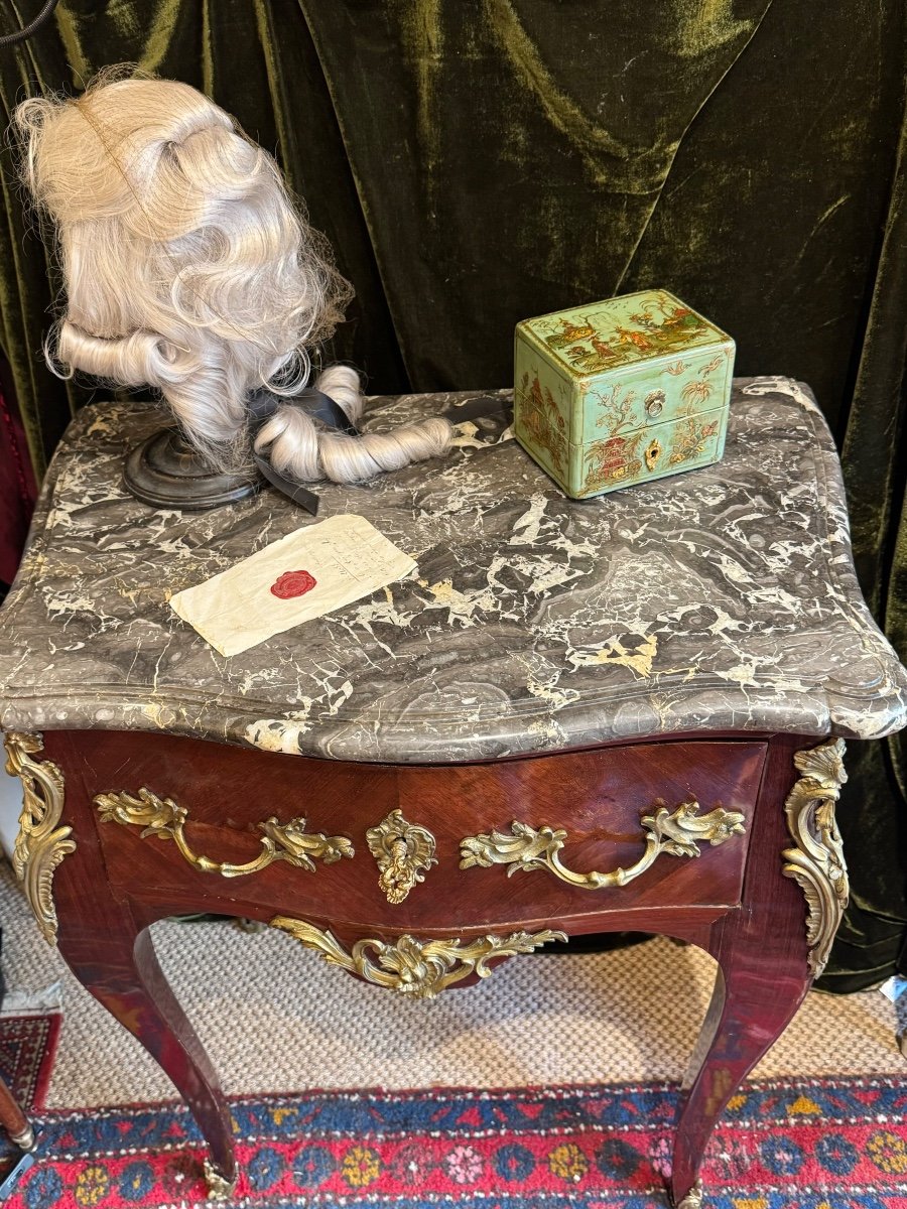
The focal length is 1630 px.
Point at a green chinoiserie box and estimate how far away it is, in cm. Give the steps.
Position in the image: (621, 392)
Opposite edges: (514, 411), (732, 370)
Size in pixels = sqrt((732 - 514)^2 + (411 - 370)^2) = 222 px
Actual size ≈ 16.7 cm
Depth = focal length * actual size / size in pixels = 1630 * 16.7 / 222 = 122.6 cm
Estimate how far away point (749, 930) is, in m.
1.218
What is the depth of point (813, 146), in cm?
133.3
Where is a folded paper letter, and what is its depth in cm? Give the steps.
Position in the image: (291, 581)
Opposite edges: (185, 621), (393, 545)
Size in pixels = sqrt((393 - 185)^2 + (621 - 545)^2) = 221 px
Actual size ≈ 16.1 cm
Depth = focal length * actual size / size in pixels = 1630 * 16.1 / 221 = 118.7 cm
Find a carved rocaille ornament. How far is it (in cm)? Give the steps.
Position in the image: (413, 956)
Opposite edges: (271, 925), (563, 939)
Size in pixels = sqrt((563 - 271)^2 + (939 - 925)^2) = 292 px
Actual size ≈ 22.2 cm
Depth = focal length * actual size / size in pixels = 1630 * 22.2 / 292 = 123.9 cm
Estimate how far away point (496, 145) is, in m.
1.355
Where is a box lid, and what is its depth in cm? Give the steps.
Position in the image: (622, 331)
Opposite edges: (518, 328), (726, 333)
Size in pixels = sqrt((726 - 518)^2 + (333 - 328)^2) = 208 px
Actual size ≈ 15.8 cm
Depth = focal length * actual size / size in pixels = 1630 * 15.8 / 208 = 123.8 cm
